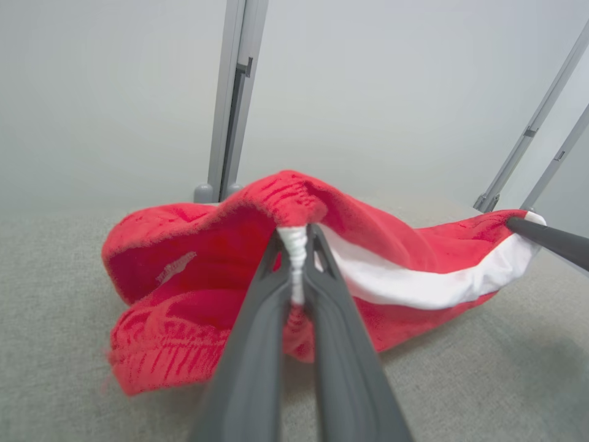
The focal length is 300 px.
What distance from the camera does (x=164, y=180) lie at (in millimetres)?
590

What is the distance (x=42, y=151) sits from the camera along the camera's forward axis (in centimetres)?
47.4

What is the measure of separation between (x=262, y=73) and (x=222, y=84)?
7.8 centimetres

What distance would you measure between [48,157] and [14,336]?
0.423 m

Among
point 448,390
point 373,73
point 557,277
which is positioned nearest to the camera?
point 448,390

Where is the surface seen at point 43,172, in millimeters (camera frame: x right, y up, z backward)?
(-413, 79, -493)

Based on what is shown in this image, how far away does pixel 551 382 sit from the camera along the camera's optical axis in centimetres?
24.2

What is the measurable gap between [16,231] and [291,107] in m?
0.493

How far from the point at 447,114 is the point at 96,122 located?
0.837 metres

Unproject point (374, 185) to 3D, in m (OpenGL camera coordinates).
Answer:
(0.231, 0.102, -0.858)

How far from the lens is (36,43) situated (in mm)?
398

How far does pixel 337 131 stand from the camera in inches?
27.49

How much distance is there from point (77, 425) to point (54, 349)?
0.050m

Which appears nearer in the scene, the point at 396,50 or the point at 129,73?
the point at 129,73

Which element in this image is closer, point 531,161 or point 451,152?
point 451,152

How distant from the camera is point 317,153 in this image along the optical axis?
28.08 inches

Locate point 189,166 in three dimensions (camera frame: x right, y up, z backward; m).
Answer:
(-0.207, 0.106, -0.597)

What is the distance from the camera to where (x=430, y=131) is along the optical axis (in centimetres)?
83.2

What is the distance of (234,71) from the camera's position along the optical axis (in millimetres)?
537

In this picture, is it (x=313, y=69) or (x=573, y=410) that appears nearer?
(x=573, y=410)

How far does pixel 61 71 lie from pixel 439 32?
29.26 inches

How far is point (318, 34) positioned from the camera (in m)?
0.555

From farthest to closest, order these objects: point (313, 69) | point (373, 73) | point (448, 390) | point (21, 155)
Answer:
point (373, 73), point (313, 69), point (21, 155), point (448, 390)
